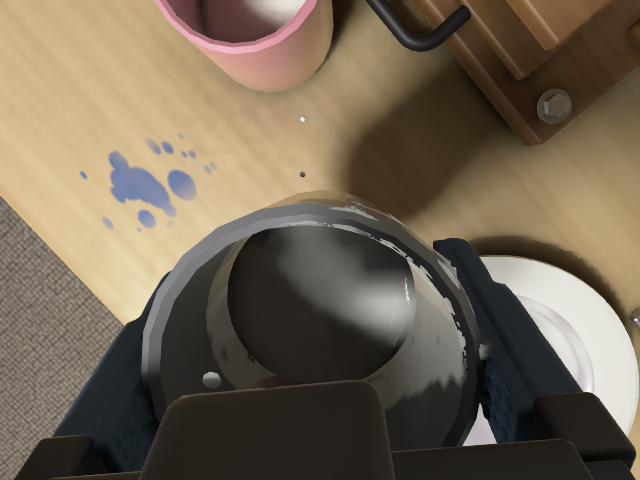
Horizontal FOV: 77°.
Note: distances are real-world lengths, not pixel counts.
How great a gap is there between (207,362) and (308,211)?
0.060 metres

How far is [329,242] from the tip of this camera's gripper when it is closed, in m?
0.013

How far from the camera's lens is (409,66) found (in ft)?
0.757

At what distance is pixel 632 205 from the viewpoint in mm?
236

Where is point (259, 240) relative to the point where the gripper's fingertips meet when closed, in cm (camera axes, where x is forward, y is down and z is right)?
(0.5, -1.2, -1.9)

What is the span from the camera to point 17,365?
1.214m

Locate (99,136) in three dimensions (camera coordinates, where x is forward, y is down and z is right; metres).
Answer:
(0.247, -0.064, -0.136)

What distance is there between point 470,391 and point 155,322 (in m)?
0.066

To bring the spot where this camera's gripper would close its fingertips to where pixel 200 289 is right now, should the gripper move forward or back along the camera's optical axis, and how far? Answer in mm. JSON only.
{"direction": "back", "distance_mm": 25}

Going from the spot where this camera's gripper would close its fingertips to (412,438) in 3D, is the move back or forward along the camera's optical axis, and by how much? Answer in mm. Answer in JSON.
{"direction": "back", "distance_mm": 31}

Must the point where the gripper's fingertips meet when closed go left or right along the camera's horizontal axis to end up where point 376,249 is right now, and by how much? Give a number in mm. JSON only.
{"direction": "right", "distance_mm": 20}

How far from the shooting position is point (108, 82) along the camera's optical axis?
0.793 feet

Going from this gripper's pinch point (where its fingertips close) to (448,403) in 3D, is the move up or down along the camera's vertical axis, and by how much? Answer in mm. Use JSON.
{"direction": "down", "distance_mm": 25}

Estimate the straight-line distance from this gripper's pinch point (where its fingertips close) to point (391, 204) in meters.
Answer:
0.129

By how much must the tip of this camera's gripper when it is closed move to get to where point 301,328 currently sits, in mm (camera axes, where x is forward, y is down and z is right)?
(11, 19, -5)

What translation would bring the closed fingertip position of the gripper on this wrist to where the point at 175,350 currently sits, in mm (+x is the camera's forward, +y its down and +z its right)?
(-34, 14, -32)

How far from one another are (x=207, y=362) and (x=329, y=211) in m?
0.062

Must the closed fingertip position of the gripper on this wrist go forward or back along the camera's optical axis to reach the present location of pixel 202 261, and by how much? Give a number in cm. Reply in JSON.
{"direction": "back", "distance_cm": 4.7}

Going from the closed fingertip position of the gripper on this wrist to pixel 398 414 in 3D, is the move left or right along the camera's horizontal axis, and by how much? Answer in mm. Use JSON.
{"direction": "right", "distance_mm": 23}

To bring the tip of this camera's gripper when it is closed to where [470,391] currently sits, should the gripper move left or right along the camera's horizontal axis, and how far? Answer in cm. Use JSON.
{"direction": "right", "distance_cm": 3.2}
